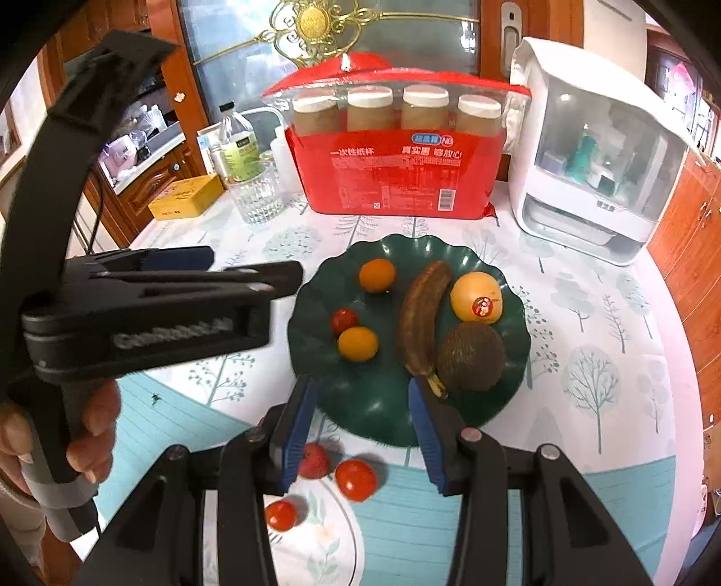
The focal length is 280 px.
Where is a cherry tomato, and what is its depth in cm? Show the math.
Location: (344, 320)
Edges: (331, 325), (355, 314)
Apparent span = √((355 − 331)² + (325 − 314)²) = 26 px
Physical span ≈ 2.7 cm
Depth = focal length × physical span ÷ apparent span = 280 × 2.7 ÷ 26 = 29.1 cm
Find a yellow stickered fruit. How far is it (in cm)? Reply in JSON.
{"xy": [476, 297], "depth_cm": 24.1}
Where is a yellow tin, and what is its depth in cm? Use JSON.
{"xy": [187, 195], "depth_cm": 45.0}
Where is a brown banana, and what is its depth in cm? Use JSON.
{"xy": [421, 315], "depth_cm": 24.2}
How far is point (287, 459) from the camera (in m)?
0.070
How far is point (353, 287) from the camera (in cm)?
31.0
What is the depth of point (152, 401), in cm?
25.1
